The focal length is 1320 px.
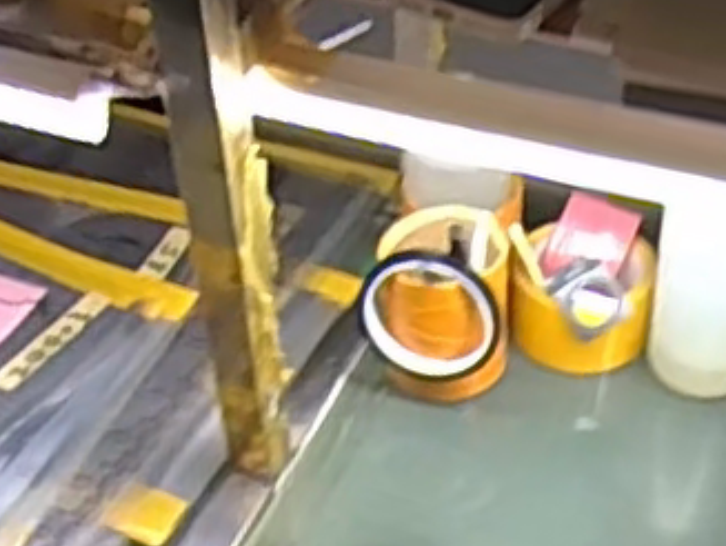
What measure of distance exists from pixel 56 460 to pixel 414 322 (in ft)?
0.780

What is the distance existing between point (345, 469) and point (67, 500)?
0.170 m

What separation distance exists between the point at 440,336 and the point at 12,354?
292 millimetres

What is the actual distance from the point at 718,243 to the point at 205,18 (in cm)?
35.7

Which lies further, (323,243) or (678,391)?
(323,243)

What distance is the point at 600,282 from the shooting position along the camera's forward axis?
2.742ft

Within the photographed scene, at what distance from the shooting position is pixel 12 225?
1.000 m

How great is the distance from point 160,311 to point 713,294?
37.6cm

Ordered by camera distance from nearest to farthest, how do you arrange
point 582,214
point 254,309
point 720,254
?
point 254,309
point 720,254
point 582,214

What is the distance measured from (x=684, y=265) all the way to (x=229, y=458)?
0.307m

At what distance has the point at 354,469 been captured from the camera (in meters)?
0.832

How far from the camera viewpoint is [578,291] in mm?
830

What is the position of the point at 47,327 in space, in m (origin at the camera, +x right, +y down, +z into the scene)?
(-0.215, 0.038, 0.914)

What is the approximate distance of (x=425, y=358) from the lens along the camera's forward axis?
0.843 m

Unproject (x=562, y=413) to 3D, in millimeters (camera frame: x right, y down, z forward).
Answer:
(140, 99, 918)

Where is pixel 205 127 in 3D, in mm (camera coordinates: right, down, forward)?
(-76, -70, 645)

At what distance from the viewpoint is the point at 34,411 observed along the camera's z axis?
0.856 metres

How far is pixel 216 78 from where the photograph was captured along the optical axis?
0.633 m

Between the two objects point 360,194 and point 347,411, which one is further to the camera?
point 360,194

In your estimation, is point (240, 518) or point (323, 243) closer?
point (240, 518)

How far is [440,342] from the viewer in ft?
2.726

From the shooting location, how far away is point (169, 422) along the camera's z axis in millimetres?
852

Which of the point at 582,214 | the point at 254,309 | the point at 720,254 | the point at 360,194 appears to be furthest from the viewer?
the point at 360,194
